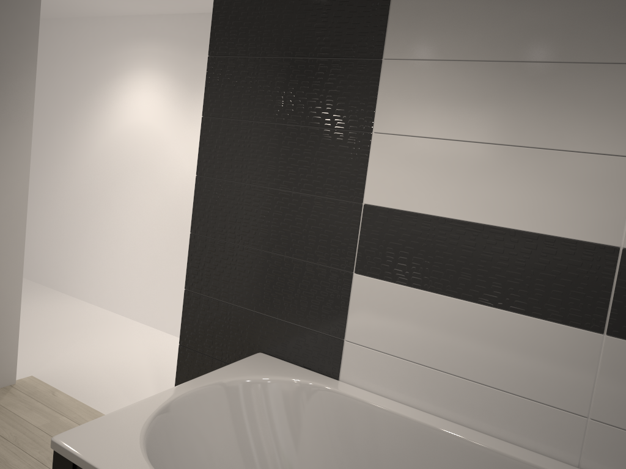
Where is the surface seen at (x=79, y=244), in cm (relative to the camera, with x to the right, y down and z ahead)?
(-213, 25, 495)

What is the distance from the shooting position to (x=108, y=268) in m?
4.75

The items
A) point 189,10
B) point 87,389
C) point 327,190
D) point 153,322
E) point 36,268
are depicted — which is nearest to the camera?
point 327,190

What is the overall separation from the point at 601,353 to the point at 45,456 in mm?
2451

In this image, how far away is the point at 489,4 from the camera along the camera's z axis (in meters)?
1.86

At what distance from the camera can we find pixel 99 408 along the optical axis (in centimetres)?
308

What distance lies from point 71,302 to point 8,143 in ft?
7.49

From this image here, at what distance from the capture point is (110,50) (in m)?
4.65

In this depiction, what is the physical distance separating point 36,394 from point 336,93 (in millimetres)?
2477

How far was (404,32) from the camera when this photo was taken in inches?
79.6

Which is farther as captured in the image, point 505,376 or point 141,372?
point 141,372

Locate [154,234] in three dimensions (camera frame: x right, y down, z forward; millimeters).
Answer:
(-1294, 143, 4438)

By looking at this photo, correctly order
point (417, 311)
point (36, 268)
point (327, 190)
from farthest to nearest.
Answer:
point (36, 268)
point (327, 190)
point (417, 311)

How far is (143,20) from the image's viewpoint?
14.5 feet

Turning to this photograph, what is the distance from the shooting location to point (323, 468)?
210 cm

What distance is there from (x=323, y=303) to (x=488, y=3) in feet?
4.21

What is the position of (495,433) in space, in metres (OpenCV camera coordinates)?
(0.64, 0.76, 1.90)

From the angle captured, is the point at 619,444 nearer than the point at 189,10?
Yes

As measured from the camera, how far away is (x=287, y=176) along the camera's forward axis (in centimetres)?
232

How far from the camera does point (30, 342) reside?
3.88 metres

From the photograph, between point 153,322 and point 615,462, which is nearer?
point 615,462

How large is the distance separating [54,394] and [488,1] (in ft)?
10.0

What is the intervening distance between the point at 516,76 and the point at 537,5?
232mm
